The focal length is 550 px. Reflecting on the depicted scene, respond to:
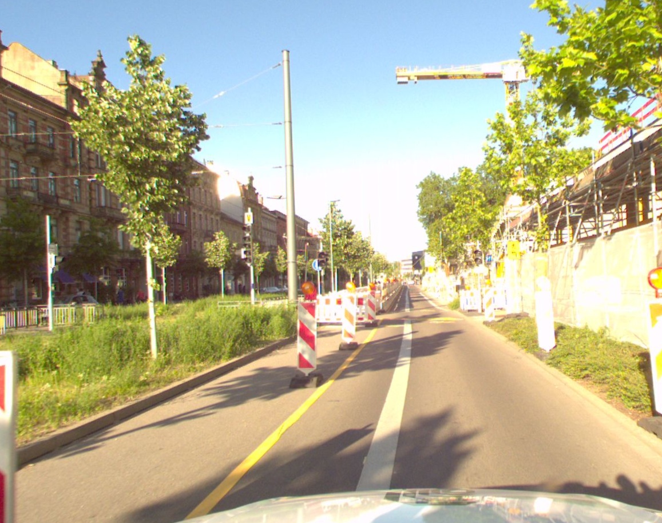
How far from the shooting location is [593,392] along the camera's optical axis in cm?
665

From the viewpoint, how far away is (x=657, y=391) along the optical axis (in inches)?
189

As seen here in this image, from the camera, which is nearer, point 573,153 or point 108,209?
point 573,153

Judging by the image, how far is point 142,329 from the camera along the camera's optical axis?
13.1m

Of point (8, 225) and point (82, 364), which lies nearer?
point (82, 364)

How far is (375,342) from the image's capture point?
14.1 m

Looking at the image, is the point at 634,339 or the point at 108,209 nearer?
the point at 634,339

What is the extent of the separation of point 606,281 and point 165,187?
29.8 feet

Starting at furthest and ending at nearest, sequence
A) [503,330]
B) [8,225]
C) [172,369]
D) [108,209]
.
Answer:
[108,209]
[8,225]
[503,330]
[172,369]

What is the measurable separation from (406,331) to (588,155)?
740cm

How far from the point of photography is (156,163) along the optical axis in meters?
11.2

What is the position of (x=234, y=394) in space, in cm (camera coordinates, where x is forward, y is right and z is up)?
(799, -127, -183)

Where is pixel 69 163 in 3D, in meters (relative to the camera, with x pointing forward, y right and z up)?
(53.02, -21.99, 8.25)

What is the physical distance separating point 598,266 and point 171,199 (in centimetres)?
862

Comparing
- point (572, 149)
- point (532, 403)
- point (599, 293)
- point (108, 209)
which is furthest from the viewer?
point (108, 209)

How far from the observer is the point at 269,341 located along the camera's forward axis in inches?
559

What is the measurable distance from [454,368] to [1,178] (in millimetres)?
44294

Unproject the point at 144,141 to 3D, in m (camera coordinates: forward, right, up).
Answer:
(10.64, -3.19, 2.08)

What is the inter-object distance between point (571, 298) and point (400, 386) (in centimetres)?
708

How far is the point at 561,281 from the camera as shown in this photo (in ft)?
45.3

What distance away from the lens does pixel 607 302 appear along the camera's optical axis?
34.1 ft

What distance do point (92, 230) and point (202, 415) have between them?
44292 mm

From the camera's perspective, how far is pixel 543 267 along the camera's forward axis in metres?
15.1
